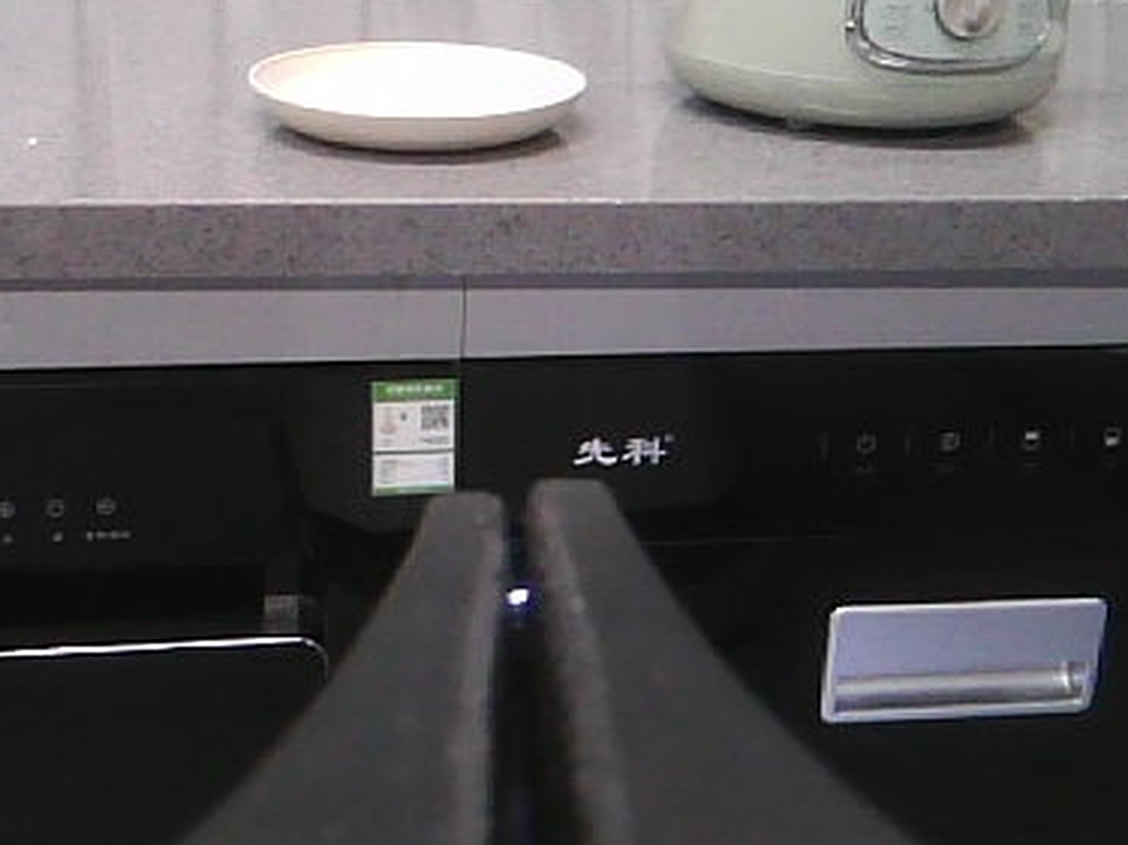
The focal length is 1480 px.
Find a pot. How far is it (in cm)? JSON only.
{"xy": [822, 13], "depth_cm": 82.4}
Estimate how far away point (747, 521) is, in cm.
80.6
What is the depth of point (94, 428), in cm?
73.9
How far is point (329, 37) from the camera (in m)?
1.103
